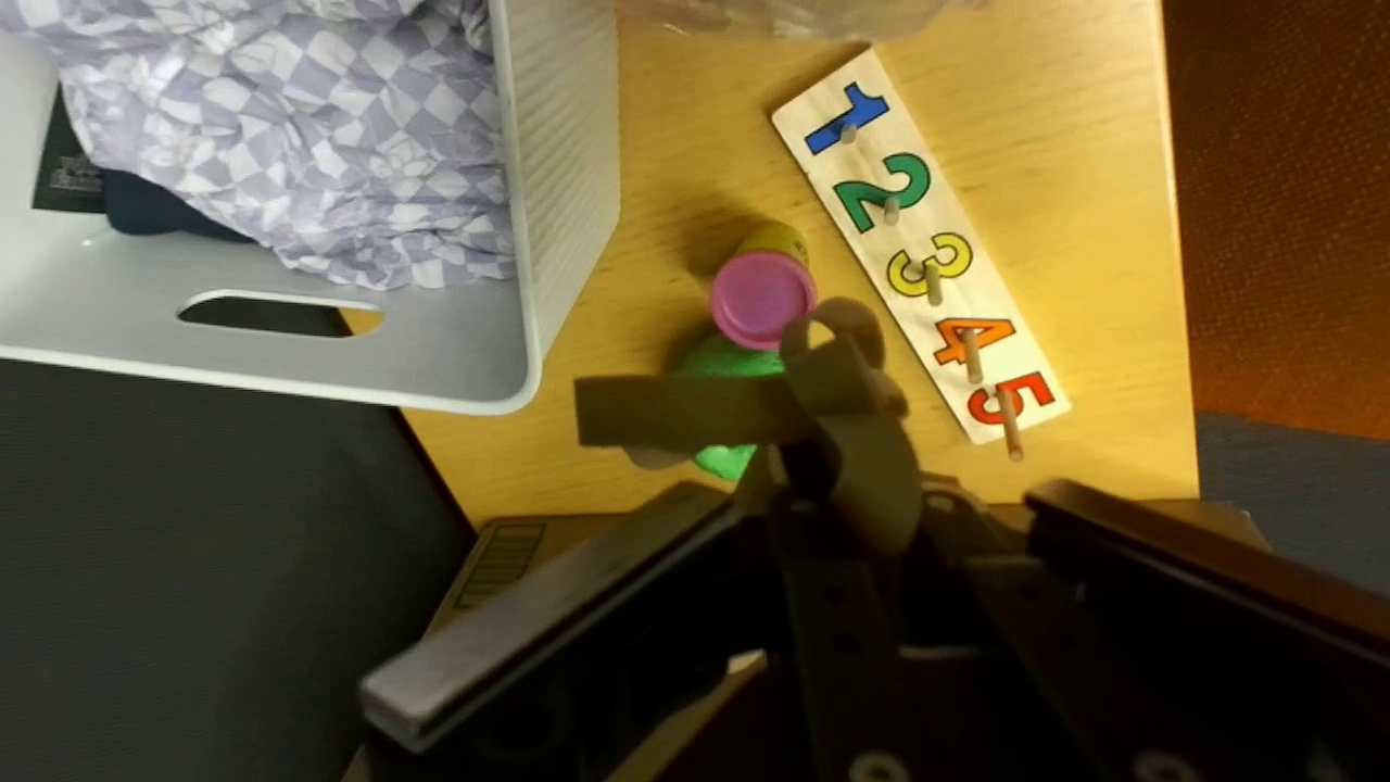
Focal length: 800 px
### Would the numbered peg board go between two walls 1 inch apart?
no

### Tell me how far into the scene the pink-lidded tub sits, measured from the camera.
15.0 inches

### Work out how far the numbered peg board at pixel (922, 251) is from the pink-lidded tub at pixel (765, 301).
3.4 inches

